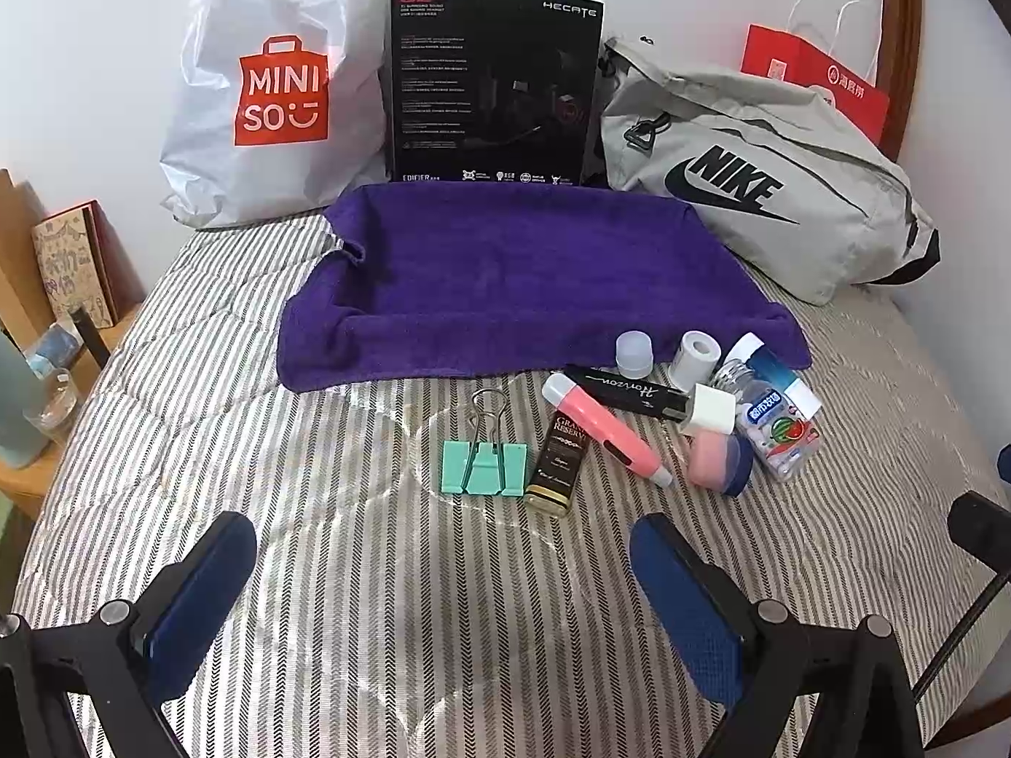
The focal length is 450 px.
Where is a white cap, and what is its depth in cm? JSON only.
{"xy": [633, 354], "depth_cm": 24.8}
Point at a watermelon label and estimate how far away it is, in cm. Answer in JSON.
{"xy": [779, 429], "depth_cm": 20.4}
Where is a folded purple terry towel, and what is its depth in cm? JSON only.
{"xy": [510, 276], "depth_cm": 33.9}
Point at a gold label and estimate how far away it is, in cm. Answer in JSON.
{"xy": [557, 465], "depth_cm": 22.0}
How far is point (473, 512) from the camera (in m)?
0.214
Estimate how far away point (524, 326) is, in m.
0.255
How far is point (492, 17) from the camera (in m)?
0.316
